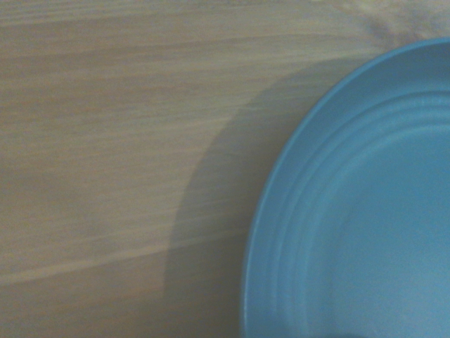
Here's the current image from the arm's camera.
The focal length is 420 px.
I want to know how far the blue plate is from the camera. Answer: 6.3 in
